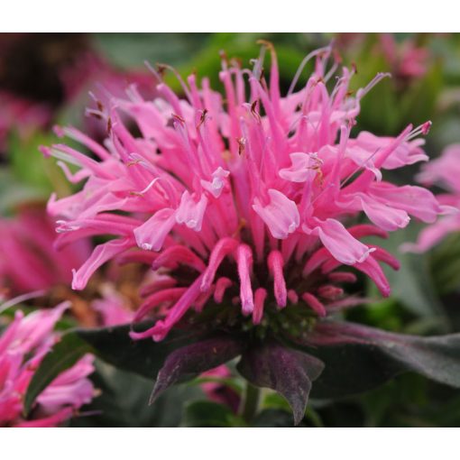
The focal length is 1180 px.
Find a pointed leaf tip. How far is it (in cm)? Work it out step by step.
Position in the image: (195, 361)
Endpoints: (150, 398), (238, 340)
Apparent span = √((238 - 150)² + (398 - 340)²) = 105 px
Real span ≈ 1.5 cm
Distance = focal length · real span / apparent span = 1180 · 1.5 / 105 = 16.9 cm
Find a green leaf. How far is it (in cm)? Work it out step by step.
Position in the image: (107, 352)
Endpoints: (37, 370), (197, 335)
Apparent span = √((197 - 37)² + (370 - 335)²) = 164 px
Real span ≈ 2.5 cm
Distance = focal length · real span / apparent span = 1180 · 2.5 / 164 = 18.0 cm
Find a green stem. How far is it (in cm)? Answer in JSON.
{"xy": [250, 402], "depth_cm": 18.6}
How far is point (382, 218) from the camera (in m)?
0.16
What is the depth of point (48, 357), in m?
0.18
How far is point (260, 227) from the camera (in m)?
0.17
